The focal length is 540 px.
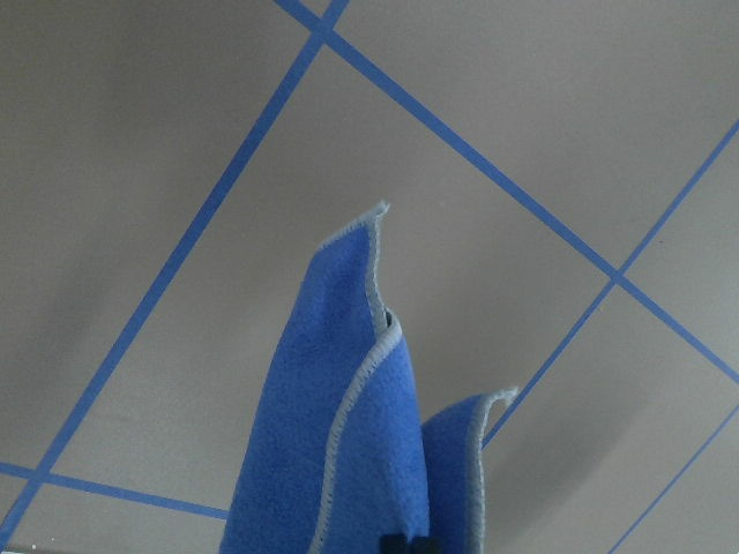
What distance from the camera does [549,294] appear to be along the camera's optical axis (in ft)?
1.772

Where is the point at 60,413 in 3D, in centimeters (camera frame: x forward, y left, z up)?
(40.1, 23.2, -10.0)

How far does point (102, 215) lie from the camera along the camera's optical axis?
0.353m

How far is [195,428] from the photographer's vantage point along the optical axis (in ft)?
1.481

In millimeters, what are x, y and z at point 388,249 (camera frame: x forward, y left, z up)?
(447, -15, 25)

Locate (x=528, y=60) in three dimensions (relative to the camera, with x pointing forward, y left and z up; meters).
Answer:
(0.421, -0.124, 0.172)

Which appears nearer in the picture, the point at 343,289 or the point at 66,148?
the point at 343,289

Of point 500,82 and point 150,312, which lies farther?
point 500,82

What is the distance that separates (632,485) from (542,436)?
0.789ft

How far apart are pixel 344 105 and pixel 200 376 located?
9.43 inches

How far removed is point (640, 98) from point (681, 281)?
238 millimetres

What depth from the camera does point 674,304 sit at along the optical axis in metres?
0.623

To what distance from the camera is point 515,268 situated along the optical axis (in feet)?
1.666

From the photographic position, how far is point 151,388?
0.420 metres

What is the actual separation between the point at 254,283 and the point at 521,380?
0.319 m

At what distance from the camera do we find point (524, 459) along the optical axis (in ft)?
2.107

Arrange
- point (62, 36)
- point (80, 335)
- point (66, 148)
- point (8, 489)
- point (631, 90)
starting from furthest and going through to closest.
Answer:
point (631, 90) > point (8, 489) > point (80, 335) > point (66, 148) > point (62, 36)

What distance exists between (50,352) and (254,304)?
0.146 metres

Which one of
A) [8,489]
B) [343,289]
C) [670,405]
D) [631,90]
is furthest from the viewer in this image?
[670,405]

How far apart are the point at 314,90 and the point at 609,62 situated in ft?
0.840

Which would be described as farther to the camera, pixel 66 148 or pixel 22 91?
pixel 66 148

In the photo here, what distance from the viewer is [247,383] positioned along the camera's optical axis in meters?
0.452

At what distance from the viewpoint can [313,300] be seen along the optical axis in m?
0.238
